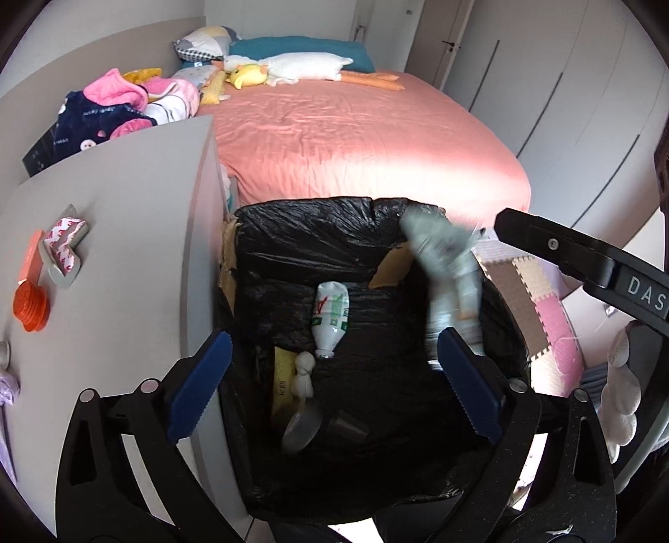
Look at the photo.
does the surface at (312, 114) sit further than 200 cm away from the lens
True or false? false
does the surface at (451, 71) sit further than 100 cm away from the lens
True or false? true
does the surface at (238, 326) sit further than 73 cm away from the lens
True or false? false
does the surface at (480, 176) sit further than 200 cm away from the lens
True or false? false
